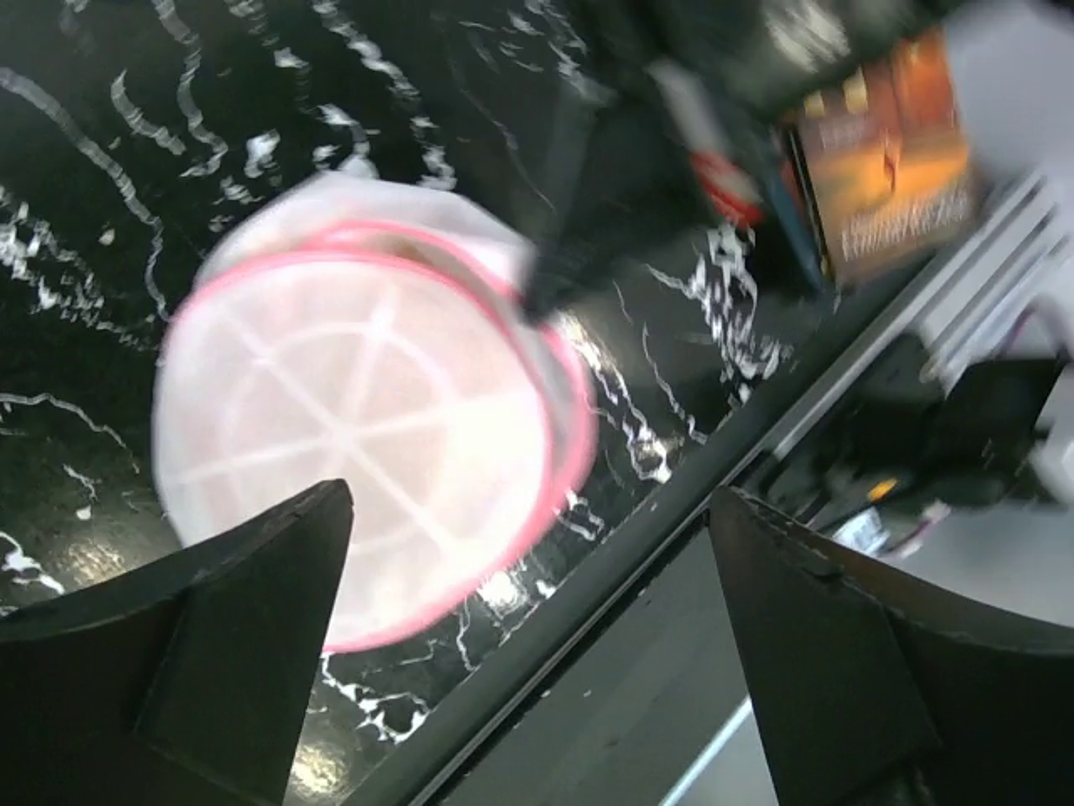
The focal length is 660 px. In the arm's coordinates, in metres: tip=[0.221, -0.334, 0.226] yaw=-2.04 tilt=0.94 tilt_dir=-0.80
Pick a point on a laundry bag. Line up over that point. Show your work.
Laundry bag: pixel (361, 418)
Spot straight below the gripper: (405, 456)
Error right in the picture ≈ -0.017 m
Error up in the picture ≈ 0.015 m
Picture right, in the arm's axes = (cos(yaw), sin(yaw)) = (cos(-2.04), sin(-2.04)) = (-0.452, -0.892)
Picture up, in the arm's axes = (-sin(yaw), cos(yaw)) = (0.892, -0.452)
Move = error right * picture right + error up * picture up = -0.017 * (-0.452, -0.892) + 0.015 * (0.892, -0.452) = (0.021, 0.008) m
New position = tip + move = (0.221, -0.334) + (0.021, 0.008) = (0.242, -0.326) m
Distance to move = sqrt(0.021^2 + 0.008^2) = 0.022 m
Lined up already (within 0.02 m)? 0.022 >= 0.02, so no
